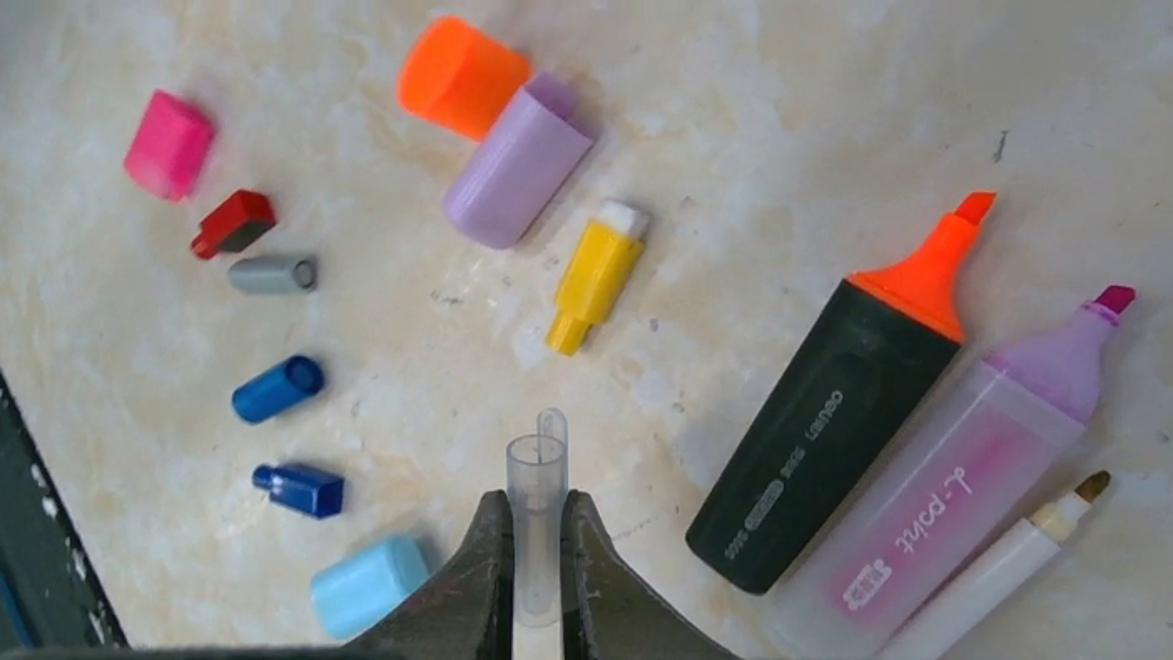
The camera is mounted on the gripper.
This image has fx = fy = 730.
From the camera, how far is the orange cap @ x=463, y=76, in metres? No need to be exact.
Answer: 0.18 metres.
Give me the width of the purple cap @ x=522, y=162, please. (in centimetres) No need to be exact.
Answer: 2 centimetres.
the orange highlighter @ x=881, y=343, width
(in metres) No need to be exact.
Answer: 0.03 metres.
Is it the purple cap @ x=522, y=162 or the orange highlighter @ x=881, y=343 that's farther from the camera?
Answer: The purple cap.
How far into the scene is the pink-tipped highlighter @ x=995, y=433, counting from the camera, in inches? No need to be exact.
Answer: 6 inches.
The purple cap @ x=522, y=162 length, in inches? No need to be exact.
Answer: 2 inches.
